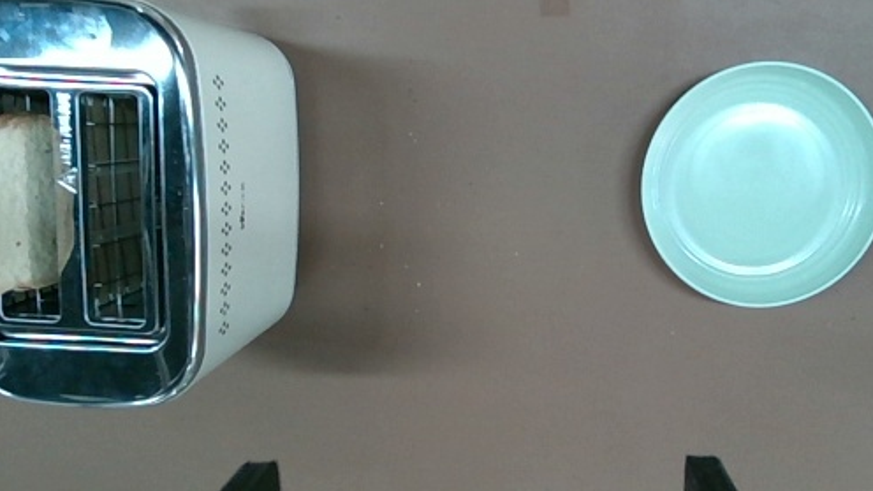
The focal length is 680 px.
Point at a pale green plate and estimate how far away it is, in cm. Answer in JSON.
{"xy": [764, 175], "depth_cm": 56.3}
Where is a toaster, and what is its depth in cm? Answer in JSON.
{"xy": [169, 108], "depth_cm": 38.8}
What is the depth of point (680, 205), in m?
0.567
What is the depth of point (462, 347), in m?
0.595
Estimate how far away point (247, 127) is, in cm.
45.8
